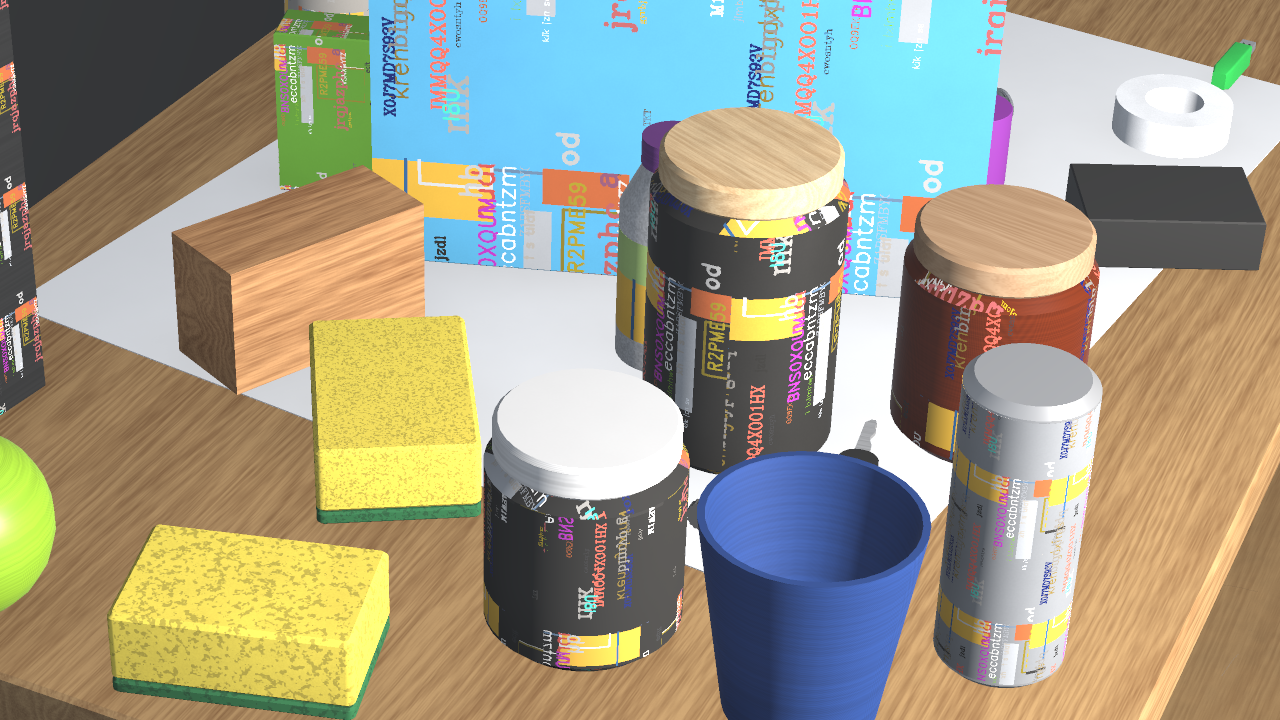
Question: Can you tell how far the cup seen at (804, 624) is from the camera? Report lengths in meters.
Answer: 1.01 m

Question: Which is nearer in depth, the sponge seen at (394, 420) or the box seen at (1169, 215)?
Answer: the sponge

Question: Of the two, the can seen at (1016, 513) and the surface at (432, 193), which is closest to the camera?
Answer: the can seen at (1016, 513)

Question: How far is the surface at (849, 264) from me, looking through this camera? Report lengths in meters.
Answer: 1.34 m

